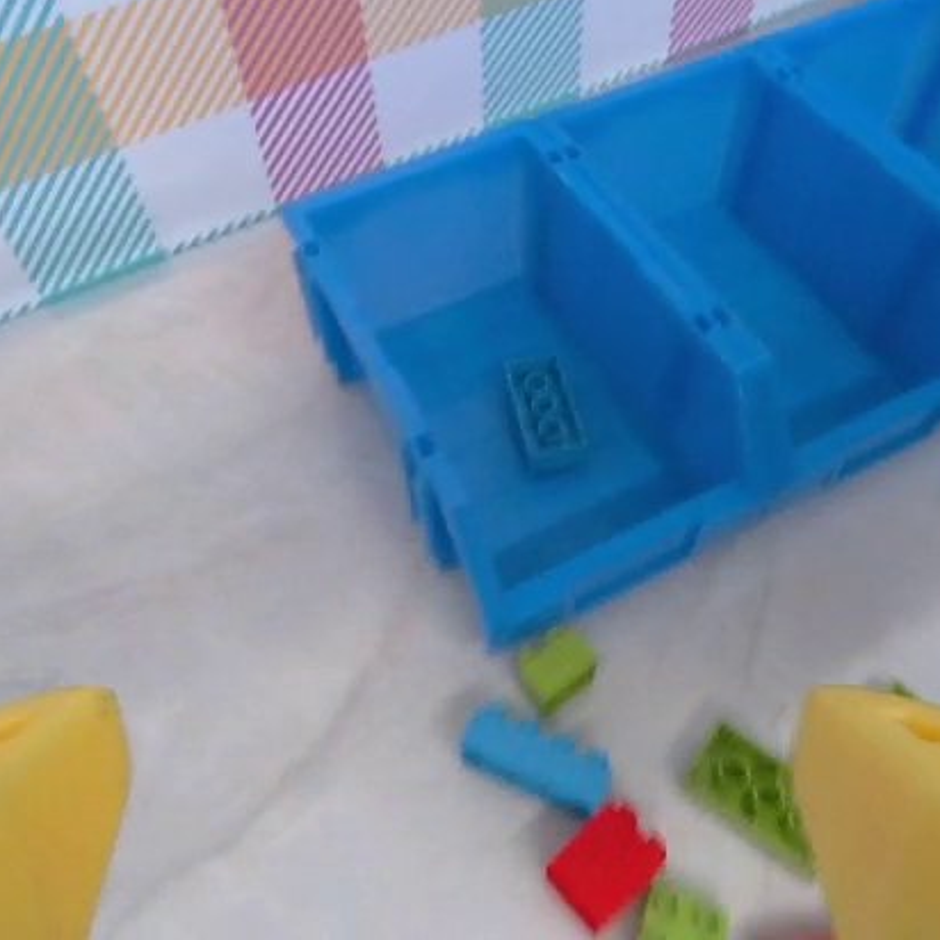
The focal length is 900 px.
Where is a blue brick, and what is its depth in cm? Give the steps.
Pixel: (503, 744)
Endpoints: (468, 726), (610, 793)
Apparent size = sqrt((610 - 468)^2 + (793 - 726)^2) = 157 px
Actual size: about 6.5 cm
Distance from the camera = focal length * actual size / apparent size = 900 * 6.5 / 157 = 37.3 cm
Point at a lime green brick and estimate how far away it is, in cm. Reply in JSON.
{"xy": [676, 900], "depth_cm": 35.4}
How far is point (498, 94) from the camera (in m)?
0.684
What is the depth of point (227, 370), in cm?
55.2
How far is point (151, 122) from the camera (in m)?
0.561
